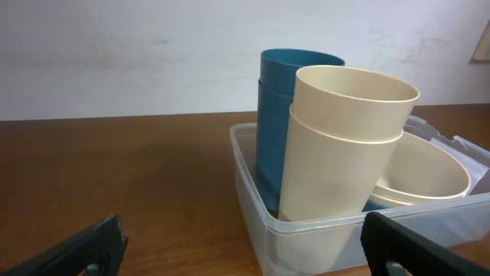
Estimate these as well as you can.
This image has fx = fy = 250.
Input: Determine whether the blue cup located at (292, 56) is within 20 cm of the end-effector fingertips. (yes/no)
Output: no
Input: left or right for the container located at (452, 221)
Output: Right, I think.
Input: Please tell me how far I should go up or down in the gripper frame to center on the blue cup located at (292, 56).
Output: The gripper should go 2.9 cm up.
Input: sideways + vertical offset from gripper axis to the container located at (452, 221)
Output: It's 21.7 cm right and 11.9 cm down.
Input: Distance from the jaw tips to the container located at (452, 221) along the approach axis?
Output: Approximately 12.3 cm.
